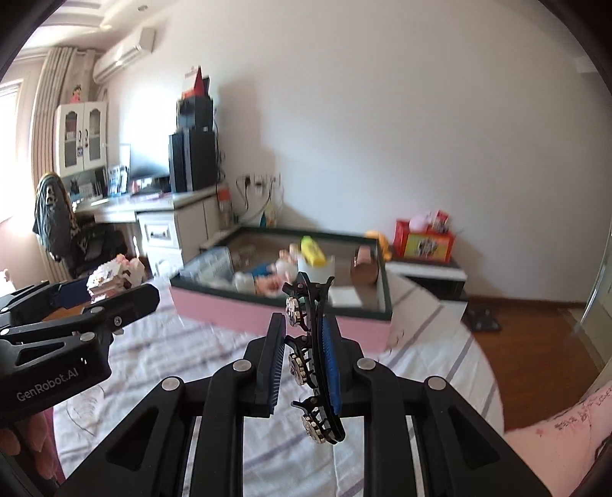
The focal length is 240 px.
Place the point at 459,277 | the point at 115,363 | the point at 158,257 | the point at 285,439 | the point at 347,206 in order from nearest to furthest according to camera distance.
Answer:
the point at 285,439, the point at 115,363, the point at 459,277, the point at 158,257, the point at 347,206

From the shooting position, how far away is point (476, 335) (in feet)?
3.762

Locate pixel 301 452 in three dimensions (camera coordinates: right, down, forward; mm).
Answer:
(0, 153, 143)

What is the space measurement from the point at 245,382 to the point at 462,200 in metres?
1.569

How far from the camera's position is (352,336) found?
0.244 meters

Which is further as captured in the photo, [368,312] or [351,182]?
[351,182]

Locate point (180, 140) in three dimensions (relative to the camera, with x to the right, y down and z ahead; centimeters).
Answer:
(-66.1, -66.3, 103.9)

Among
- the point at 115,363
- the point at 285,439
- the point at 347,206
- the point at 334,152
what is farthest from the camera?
the point at 347,206

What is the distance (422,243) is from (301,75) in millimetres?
1205

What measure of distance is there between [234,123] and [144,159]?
0.746 metres

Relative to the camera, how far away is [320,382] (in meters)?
0.095

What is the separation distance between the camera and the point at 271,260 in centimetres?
44.7

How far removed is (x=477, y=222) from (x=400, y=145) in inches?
28.10

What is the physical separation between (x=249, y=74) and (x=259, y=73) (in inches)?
2.66

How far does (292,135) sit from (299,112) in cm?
15.3

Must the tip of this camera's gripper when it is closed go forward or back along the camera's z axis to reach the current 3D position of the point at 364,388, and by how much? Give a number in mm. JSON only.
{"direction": "back", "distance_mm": 59}

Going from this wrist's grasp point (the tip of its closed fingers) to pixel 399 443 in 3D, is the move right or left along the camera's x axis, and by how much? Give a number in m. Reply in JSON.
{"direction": "right", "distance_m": 0.023}

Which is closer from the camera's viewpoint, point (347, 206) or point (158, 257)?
point (158, 257)

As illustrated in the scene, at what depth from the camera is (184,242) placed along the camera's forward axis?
43.91 inches

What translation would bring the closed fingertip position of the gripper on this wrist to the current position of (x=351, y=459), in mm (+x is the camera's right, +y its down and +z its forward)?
(39, 120, 5)

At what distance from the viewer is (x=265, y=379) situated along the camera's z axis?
0.072 m

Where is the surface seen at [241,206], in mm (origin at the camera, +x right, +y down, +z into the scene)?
(-389, -364, 1479)

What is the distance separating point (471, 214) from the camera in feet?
3.951

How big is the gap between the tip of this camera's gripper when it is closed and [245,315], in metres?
0.154

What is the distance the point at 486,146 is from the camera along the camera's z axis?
997 millimetres

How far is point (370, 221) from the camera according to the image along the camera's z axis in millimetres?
1378

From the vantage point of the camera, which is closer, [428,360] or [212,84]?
[428,360]
